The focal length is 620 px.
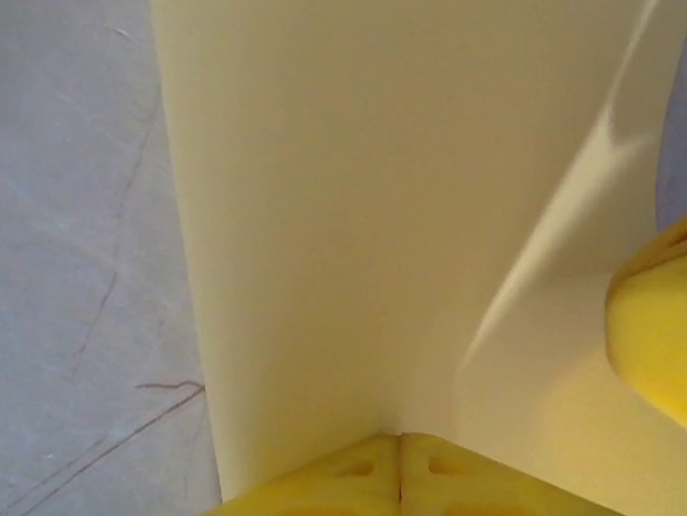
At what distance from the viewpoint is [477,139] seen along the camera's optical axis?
91mm

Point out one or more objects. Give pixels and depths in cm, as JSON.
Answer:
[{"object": "paper", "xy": [371, 123], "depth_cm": 8.2}]

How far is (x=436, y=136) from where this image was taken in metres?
0.09

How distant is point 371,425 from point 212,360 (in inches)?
1.06

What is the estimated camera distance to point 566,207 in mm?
103

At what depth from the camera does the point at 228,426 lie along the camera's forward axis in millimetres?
80

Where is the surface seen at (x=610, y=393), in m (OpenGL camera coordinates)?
(0.053, -0.027, -0.119)

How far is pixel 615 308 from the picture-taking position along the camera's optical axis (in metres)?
0.09

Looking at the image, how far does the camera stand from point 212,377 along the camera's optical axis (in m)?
0.08

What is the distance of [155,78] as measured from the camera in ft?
0.23

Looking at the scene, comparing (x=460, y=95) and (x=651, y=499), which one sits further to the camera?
(x=651, y=499)

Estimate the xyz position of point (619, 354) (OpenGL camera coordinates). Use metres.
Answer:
(0.041, -0.014, -0.089)

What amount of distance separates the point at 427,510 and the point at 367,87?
52 millimetres

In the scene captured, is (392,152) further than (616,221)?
No

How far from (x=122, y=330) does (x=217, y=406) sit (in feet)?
0.05

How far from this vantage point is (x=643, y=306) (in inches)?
3.24

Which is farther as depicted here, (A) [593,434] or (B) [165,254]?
(A) [593,434]

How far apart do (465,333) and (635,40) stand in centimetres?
6.1
